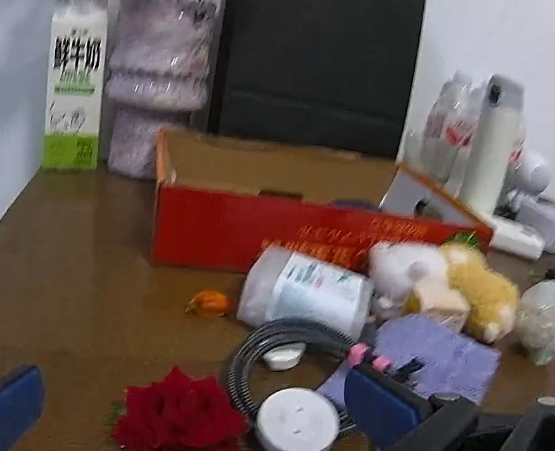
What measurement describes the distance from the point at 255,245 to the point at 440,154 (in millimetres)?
470

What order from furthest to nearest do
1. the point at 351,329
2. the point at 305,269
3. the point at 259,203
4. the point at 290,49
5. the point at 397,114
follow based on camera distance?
the point at 397,114
the point at 290,49
the point at 259,203
the point at 305,269
the point at 351,329

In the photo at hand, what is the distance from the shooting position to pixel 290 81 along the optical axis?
59.7 centimetres

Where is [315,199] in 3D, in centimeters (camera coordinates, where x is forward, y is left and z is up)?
(64.2, -5.1, 3.6)

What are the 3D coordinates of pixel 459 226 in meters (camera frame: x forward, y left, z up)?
(0.432, -0.175, 0.001)

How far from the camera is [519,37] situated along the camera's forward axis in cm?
75.7

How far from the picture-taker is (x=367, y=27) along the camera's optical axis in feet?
1.936

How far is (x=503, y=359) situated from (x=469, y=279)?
75 mm

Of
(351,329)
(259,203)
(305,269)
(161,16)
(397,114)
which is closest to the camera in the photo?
(351,329)

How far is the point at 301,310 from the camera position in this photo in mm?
310

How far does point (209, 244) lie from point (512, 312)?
262mm

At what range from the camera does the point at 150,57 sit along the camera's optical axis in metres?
0.527

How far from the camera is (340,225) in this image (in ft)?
1.319

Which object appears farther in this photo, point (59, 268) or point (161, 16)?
point (161, 16)

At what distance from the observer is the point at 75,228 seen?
42.3 centimetres

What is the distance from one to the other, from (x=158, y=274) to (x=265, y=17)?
36.7 centimetres

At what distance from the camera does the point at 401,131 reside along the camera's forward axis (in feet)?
2.106

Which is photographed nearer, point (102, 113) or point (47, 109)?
point (47, 109)

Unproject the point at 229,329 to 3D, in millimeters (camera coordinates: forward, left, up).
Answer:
(323, 33, -72)

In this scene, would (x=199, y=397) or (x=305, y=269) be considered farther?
(x=305, y=269)

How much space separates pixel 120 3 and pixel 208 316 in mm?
417

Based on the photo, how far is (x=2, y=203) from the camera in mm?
669

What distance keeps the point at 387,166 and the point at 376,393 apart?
1.816 ft
